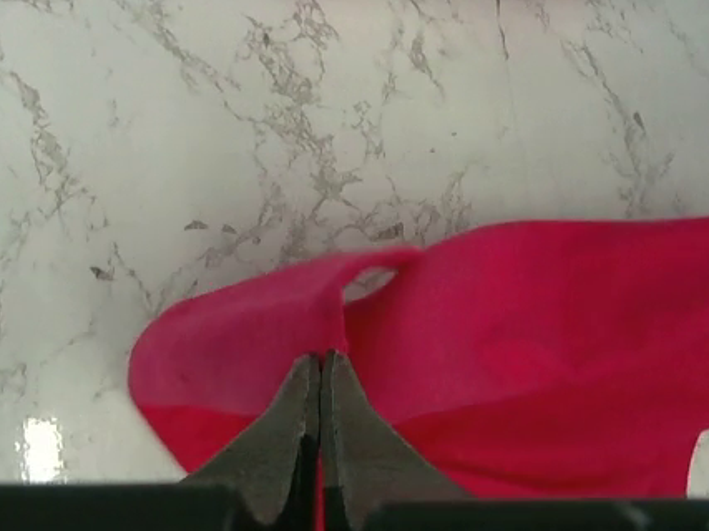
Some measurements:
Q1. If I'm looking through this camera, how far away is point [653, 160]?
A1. 52.2 cm.

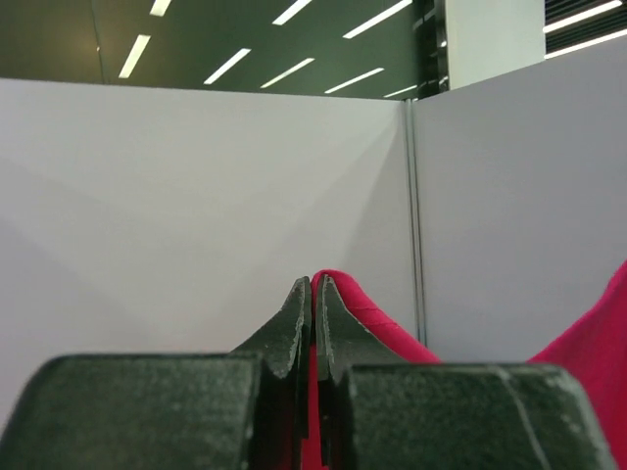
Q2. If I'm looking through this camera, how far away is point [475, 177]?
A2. 106.3 cm.

